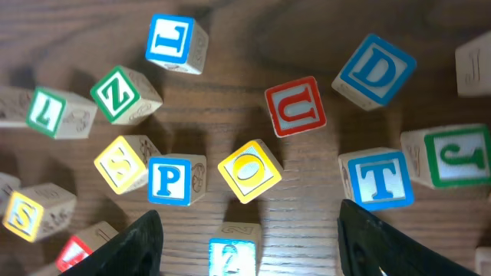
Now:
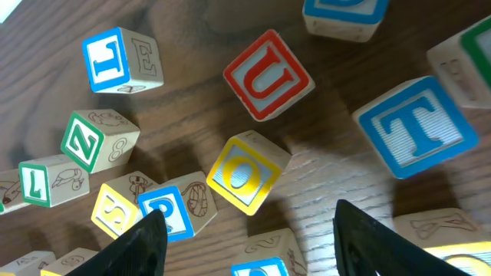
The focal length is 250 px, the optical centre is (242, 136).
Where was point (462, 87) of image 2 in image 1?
[414, 165]
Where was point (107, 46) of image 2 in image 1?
[175, 28]
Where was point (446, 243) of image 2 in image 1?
hidden
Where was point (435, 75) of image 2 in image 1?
[402, 151]
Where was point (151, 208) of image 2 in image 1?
[159, 172]
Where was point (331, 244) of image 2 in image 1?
[287, 246]
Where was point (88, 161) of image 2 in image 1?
[114, 112]
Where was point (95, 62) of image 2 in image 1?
[159, 35]
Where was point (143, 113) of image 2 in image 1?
[172, 89]
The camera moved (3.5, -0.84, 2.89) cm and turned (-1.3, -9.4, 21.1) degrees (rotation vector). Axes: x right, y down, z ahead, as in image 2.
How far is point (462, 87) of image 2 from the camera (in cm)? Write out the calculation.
Match in image 1: (414, 165)
Lens distortion: small
With the camera's turn undone = (414, 165) rotated by (1.3, 9.4, -21.1) degrees = (480, 82)
Disparity in x = 480 - 462 = 18 px
Pixels from centre = 480 - 242 = 238 px
Depth = (focal length * move right - pixels from centre * move ahead) / disparity = (250 * 3.5 - 238 * 2.89) / 18 = (875 - 687.82) / 18 = 187.18 / 18 = 10.4 cm
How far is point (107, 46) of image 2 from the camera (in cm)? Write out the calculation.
Match in image 1: (175, 28)
Lens distortion: small
With the camera's turn undone = (175, 28) rotated by (1.3, 9.4, -21.1) degrees = (182, 49)
Disparity in x = 182 - 107 = 75 px
Pixels from centre = 182 - 242 = -60 px
Depth = (focal length * move right - pixels from centre * move ahead) / disparity = (250 * 3.5 - (-60) * 2.89) / 75 = (875 - (-173.4)) / 75 = 1048.4 / 75 = 14.0 cm
